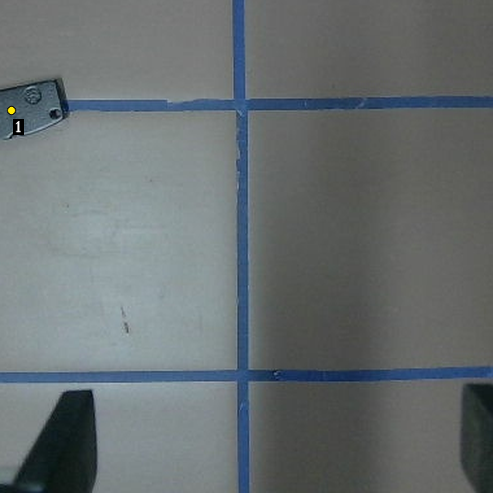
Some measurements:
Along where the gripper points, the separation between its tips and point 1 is 0.356 m.
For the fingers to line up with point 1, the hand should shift 0.198 m left.
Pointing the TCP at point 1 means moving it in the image up.
